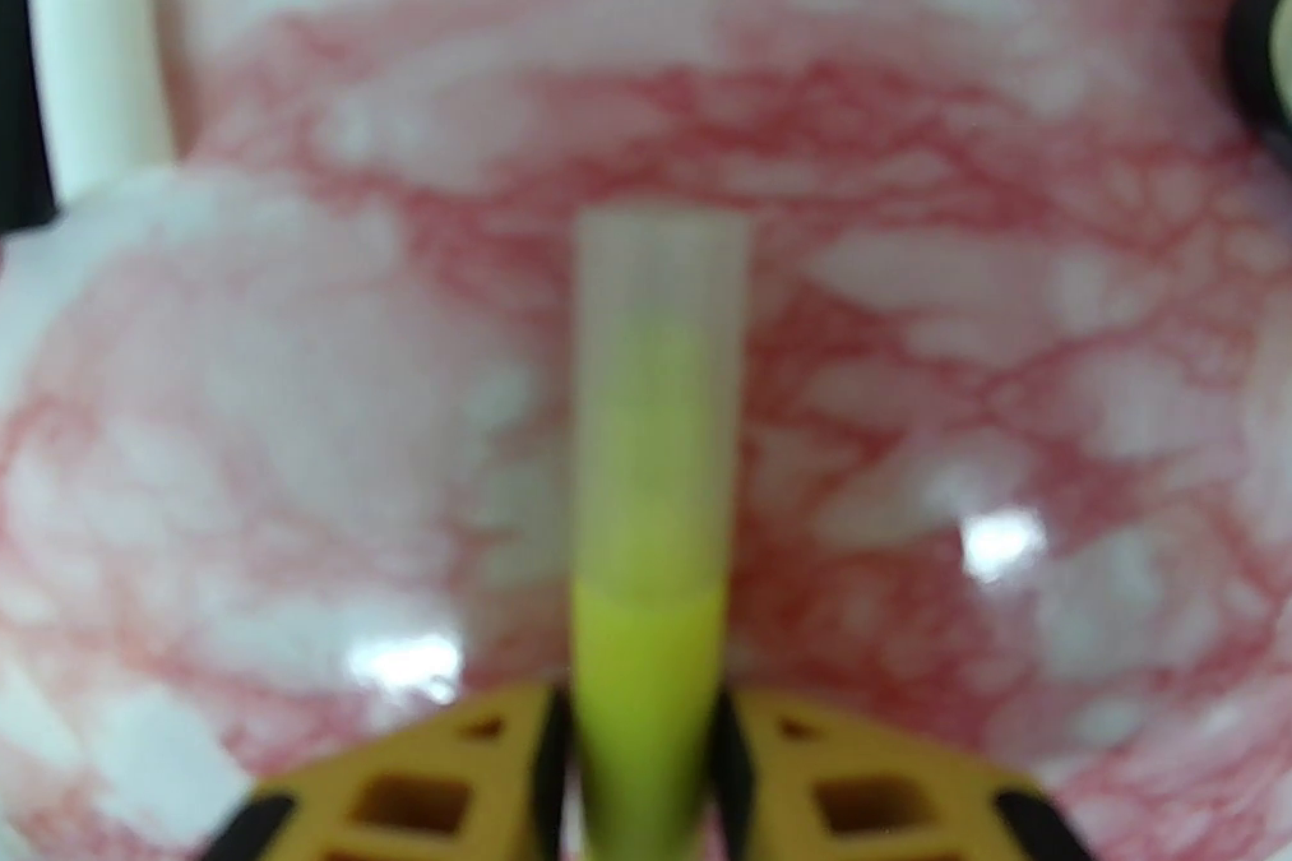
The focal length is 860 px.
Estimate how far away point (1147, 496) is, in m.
0.081
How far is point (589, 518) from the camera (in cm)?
7.9
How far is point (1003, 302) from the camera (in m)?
0.080
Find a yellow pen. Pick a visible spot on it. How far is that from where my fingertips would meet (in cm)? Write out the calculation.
Where the fingertips would meet: at (664, 729), depth ≈ 9.0 cm
Yellow pen: at (658, 273), depth ≈ 7.4 cm
Ahead = object depth - fingertip depth = 7.4 - 9.0 = -1.6 cm
Right of the fingertips ≈ -0.1 cm
Down from the fingertips ≈ -5.2 cm
Total distance = √(ahead² + right² + down²) = √((-1.6)² + (-0.1)² + (-5.2)²) = 5.4 cm
